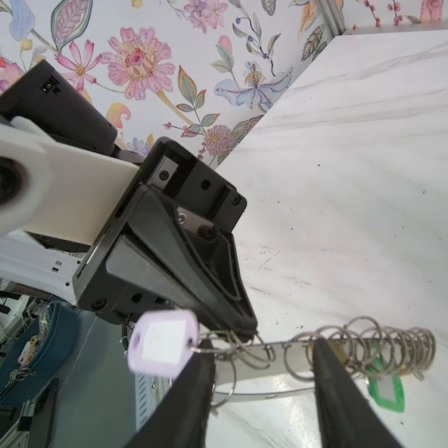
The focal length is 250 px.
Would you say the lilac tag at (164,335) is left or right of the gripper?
left
